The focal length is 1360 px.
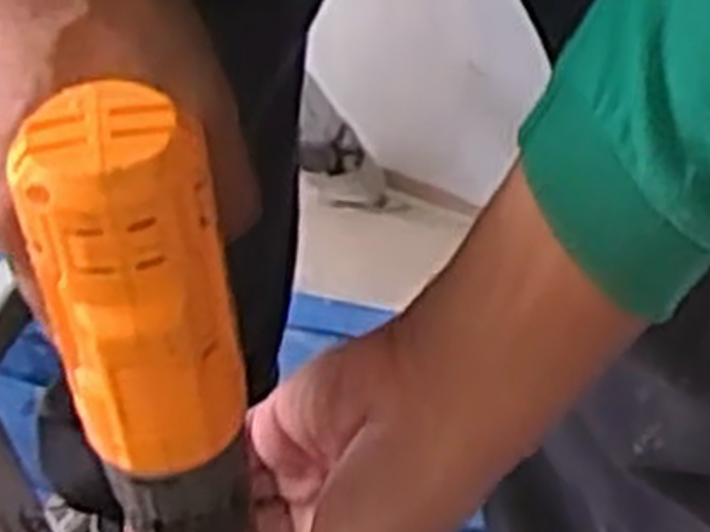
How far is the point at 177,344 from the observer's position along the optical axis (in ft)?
1.240

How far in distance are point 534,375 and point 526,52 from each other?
0.690 metres

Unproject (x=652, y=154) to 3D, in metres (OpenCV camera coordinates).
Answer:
(0.083, -0.031, 0.377)

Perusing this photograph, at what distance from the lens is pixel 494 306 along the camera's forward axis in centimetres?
43.4

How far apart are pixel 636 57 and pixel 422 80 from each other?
2.482ft

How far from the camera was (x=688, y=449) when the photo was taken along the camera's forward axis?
564 mm

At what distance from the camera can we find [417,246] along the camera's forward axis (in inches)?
48.39

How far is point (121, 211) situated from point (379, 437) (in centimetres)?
14.2

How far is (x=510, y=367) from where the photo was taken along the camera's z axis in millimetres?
434

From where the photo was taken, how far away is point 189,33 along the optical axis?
41.9 centimetres

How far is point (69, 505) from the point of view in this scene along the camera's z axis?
0.884 meters

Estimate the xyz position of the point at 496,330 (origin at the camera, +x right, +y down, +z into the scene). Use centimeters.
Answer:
(4.6, 2.1, 43.5)

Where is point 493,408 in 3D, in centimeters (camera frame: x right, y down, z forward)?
(4.5, 4.6, 43.8)

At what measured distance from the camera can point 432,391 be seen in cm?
44.5

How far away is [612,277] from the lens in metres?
0.406
